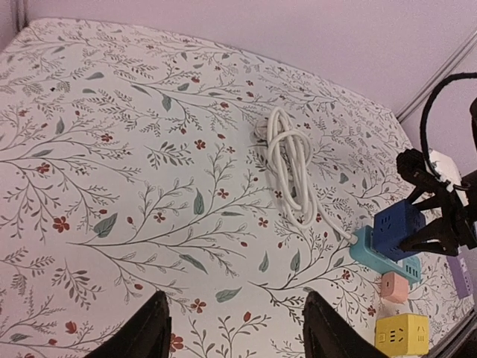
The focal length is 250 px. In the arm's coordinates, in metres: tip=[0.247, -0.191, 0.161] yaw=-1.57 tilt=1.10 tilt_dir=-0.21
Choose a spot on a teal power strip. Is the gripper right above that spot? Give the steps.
Teal power strip: pixel (365, 251)
Spot straight below the gripper: (171, 320)
Gap right in the picture ~ 0.253 m
Gap up in the picture ~ 0.089 m
Picture right, in the arm's axes = (cos(yaw), sin(yaw)) = (cos(-1.57), sin(-1.57)) = (0.001, -1.000)
Picture up, in the arm's axes = (-sin(yaw), cos(yaw)) = (1.000, 0.001)
Move = gap right * picture right + gap up * picture up = 0.253 * (0.001, -1.000) + 0.089 * (1.000, 0.001) = (0.089, -0.253) m
New position = tip + move = (0.247, -0.191) + (0.089, -0.253) = (0.336, -0.444) m
Distance to move = sqrt(0.089**2 + (-0.253)**2) = 0.268 m
Lined up (within 0.02 m)? 0.268 >= 0.02, so no
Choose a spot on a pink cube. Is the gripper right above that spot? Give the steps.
Pink cube: pixel (393, 286)
Spot straight below the gripper: (171, 320)
Gap right in the picture ~ 0.310 m
Gap up in the picture ~ 0.034 m
Picture right, in the arm's axes = (cos(yaw), sin(yaw)) = (cos(-1.57), sin(-1.57)) = (0.001, -1.000)
Picture up, in the arm's axes = (-sin(yaw), cos(yaw)) = (1.000, 0.001)
Move = gap right * picture right + gap up * picture up = 0.310 * (0.001, -1.000) + 0.034 * (1.000, 0.001) = (0.034, -0.310) m
New position = tip + move = (0.247, -0.191) + (0.034, -0.310) = (0.281, -0.501) m
Distance to move = sqrt(0.034**2 + (-0.310)**2) = 0.312 m
Lined up (within 0.02 m)? 0.312 >= 0.02, so no
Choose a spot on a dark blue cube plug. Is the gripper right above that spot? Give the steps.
Dark blue cube plug: pixel (396, 227)
Spot straight below the gripper: (171, 320)
Gap right in the picture ~ 0.252 m
Gap up in the picture ~ 0.098 m
Picture right, in the arm's axes = (cos(yaw), sin(yaw)) = (cos(-1.57), sin(-1.57)) = (0.001, -1.000)
Picture up, in the arm's axes = (-sin(yaw), cos(yaw)) = (1.000, 0.001)
Move = gap right * picture right + gap up * picture up = 0.252 * (0.001, -1.000) + 0.098 * (1.000, 0.001) = (0.098, -0.252) m
New position = tip + move = (0.247, -0.191) + (0.098, -0.252) = (0.345, -0.443) m
Distance to move = sqrt(0.098**2 + (-0.252)**2) = 0.270 m
Lined up (within 0.02 m)? 0.270 >= 0.02, so no
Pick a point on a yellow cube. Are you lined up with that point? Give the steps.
Yellow cube: pixel (403, 334)
Spot straight below the gripper: (171, 320)
Gap right in the picture ~ 0.281 m
Gap up in the picture ~ -0.040 m
Picture right, in the arm's axes = (cos(yaw), sin(yaw)) = (cos(-1.57), sin(-1.57)) = (0.001, -1.000)
Picture up, in the arm's axes = (-sin(yaw), cos(yaw)) = (1.000, 0.001)
Move = gap right * picture right + gap up * picture up = 0.281 * (0.001, -1.000) + (-0.040) * (1.000, 0.001) = (-0.040, -0.281) m
New position = tip + move = (0.247, -0.191) + (-0.040, -0.281) = (0.207, -0.472) m
Distance to move = sqrt((-0.040)**2 + (-0.281)**2) = 0.284 m
Lined up (within 0.02 m)? 0.284 >= 0.02, so no
